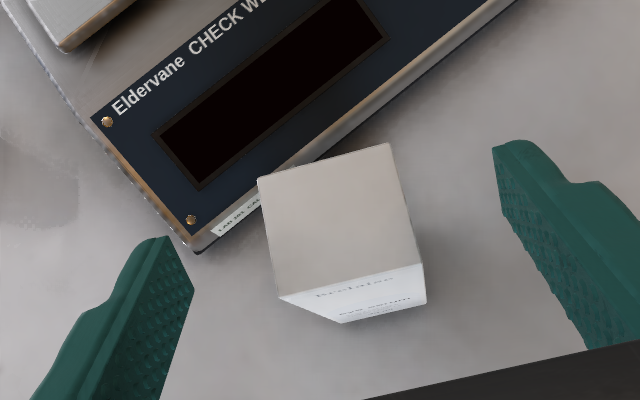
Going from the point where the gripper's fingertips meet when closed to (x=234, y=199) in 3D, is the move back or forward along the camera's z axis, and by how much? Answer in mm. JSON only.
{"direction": "forward", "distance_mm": 111}

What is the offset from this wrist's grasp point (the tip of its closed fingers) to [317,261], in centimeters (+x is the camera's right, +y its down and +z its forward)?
(-0.4, 1.1, 0.6)

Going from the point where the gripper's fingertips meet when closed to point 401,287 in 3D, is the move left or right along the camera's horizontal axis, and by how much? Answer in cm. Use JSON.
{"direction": "right", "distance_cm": 2.4}

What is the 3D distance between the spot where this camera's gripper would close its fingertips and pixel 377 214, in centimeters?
1.4

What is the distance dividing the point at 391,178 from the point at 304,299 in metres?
0.045

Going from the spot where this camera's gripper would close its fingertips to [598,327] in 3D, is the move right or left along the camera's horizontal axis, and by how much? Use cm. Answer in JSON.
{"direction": "right", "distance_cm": 4.3}

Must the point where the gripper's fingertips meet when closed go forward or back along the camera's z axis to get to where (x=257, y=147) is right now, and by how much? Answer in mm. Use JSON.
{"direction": "forward", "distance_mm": 110}

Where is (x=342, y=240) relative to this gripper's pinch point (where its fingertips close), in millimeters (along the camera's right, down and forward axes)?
(3, 5, 6)

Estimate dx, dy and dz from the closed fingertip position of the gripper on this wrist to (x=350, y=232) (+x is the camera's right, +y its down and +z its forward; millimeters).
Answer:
(5, 3, 7)

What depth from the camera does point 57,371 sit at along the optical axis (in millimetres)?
111

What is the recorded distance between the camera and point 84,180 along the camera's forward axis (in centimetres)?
31.0

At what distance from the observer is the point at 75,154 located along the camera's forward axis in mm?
316

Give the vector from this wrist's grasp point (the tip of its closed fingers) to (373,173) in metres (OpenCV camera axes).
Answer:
(0.012, -0.014, 0.010)

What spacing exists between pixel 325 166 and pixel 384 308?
95 mm

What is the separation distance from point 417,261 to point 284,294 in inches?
1.52

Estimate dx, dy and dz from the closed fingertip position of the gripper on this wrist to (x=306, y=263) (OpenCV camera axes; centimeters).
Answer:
(-0.8, 1.2, 0.7)

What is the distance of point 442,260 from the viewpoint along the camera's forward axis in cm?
26.0

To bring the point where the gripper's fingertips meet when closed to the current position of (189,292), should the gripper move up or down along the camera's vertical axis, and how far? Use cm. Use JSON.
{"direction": "down", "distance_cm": 2.0}

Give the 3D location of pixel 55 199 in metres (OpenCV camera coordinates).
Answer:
(-0.148, 0.000, 0.311)

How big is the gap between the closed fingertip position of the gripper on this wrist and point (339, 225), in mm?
8
